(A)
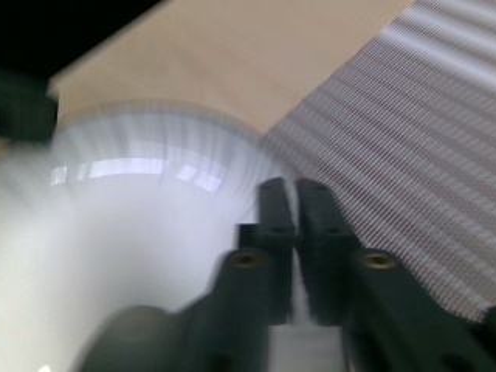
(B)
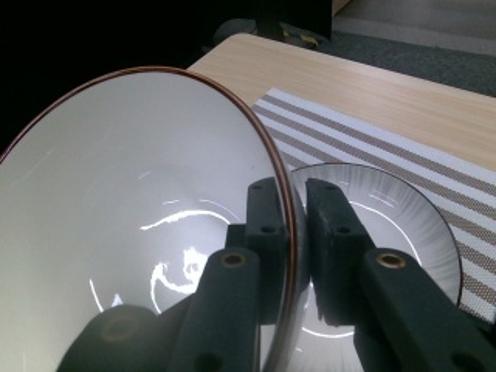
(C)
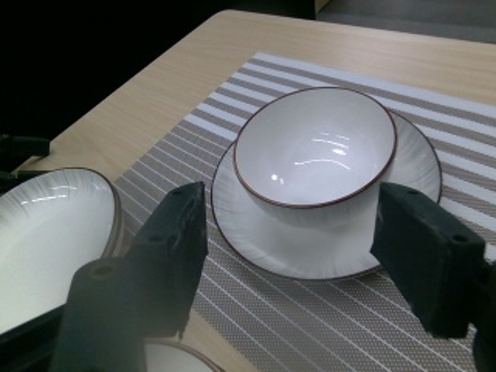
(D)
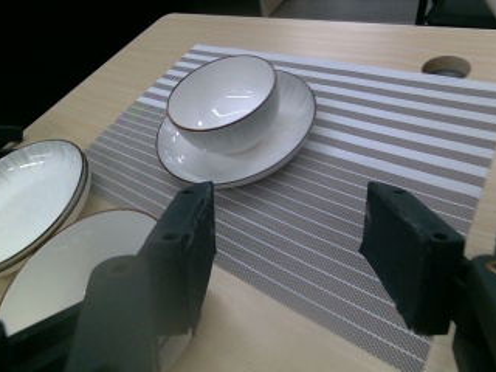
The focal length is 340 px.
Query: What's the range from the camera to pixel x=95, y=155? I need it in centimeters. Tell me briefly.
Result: 45.4 cm from the camera.
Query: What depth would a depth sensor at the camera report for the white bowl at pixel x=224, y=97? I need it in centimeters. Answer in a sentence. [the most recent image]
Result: It's roughly 36.0 cm from the lens.
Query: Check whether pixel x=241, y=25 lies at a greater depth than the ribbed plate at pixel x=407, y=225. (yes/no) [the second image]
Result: Yes.
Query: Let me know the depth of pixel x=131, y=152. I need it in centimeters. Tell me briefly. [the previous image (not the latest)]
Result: Estimated at 40.9 cm.
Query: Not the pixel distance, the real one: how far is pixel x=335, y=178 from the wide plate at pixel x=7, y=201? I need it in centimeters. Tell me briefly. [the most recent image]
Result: Straight line: 39.9 cm.
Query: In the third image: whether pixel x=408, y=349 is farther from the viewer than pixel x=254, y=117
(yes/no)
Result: No.
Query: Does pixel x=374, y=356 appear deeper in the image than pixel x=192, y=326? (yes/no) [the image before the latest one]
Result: No.
